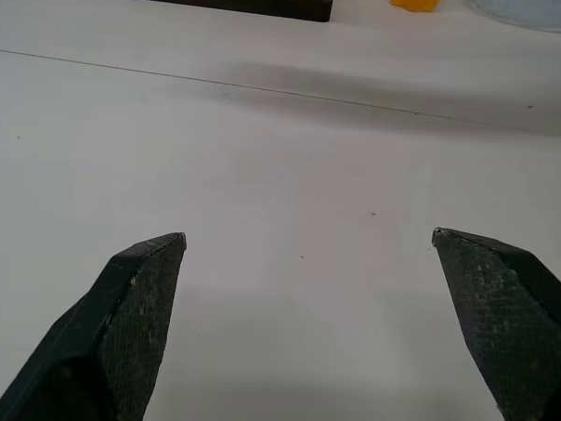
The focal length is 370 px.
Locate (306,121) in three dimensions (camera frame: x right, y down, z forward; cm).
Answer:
(1.6, -5.6, 23.1)

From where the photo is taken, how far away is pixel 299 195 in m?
0.18

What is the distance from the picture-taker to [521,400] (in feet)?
0.22

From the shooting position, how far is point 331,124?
0.23 meters

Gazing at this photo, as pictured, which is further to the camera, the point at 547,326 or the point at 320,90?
the point at 320,90

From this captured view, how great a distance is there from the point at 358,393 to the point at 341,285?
4.1 cm

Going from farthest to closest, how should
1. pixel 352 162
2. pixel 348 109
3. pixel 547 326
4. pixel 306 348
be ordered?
pixel 348 109 → pixel 352 162 → pixel 306 348 → pixel 547 326

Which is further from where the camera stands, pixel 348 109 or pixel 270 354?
pixel 348 109

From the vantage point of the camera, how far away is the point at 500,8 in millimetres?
428

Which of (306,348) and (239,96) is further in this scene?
(239,96)

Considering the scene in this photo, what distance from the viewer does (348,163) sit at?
0.20 meters

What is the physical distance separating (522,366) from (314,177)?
0.435 ft

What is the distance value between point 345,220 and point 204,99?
5.12 inches

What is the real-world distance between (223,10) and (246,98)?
17.6cm

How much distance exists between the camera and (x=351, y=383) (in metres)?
0.11

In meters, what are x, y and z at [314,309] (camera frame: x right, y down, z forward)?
(0.012, 0.035, 0.130)

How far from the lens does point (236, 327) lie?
0.11 metres

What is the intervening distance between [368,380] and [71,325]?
0.281 ft

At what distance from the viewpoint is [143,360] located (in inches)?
2.84

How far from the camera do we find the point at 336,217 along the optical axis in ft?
0.55

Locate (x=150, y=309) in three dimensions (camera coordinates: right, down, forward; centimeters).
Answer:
(-2.8, 2.1, 7.7)

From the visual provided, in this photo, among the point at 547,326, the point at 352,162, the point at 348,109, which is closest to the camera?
the point at 547,326

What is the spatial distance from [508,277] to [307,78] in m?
0.23
